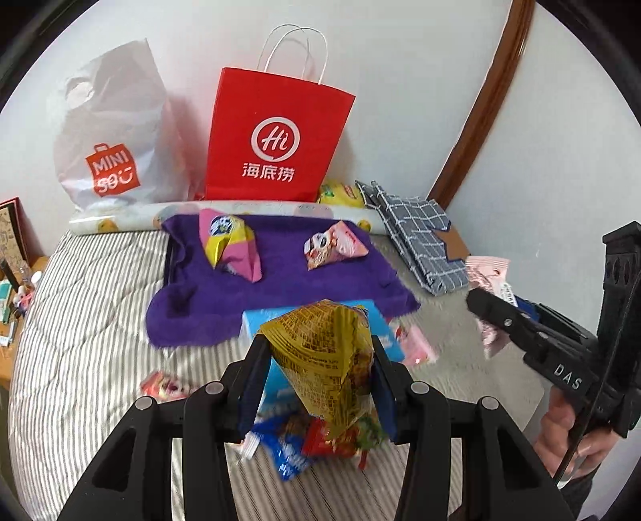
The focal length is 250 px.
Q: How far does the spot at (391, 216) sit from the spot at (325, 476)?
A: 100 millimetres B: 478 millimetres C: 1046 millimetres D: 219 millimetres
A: B
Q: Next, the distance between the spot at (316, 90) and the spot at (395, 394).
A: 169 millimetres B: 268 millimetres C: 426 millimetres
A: C
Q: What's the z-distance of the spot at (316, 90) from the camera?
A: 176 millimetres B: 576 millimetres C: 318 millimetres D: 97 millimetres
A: C
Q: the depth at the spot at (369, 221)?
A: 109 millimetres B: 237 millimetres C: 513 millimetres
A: C
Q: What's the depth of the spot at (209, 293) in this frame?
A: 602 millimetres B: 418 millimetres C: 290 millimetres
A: C
